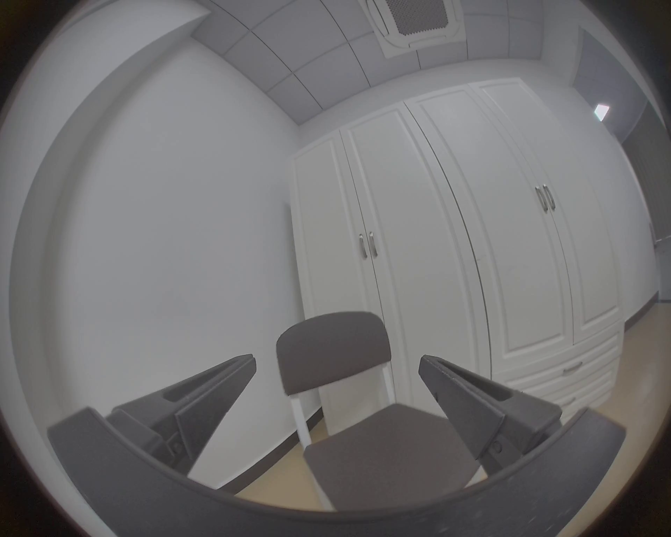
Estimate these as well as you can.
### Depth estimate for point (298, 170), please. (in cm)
It's 101.2 cm away.

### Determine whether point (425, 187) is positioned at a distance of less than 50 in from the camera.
yes

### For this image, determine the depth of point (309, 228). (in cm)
Around 93.4 cm.

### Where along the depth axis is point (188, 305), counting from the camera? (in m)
Maybe 0.589 m.

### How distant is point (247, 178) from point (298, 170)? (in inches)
My estimate is 13.2 in.

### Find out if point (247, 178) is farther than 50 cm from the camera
yes

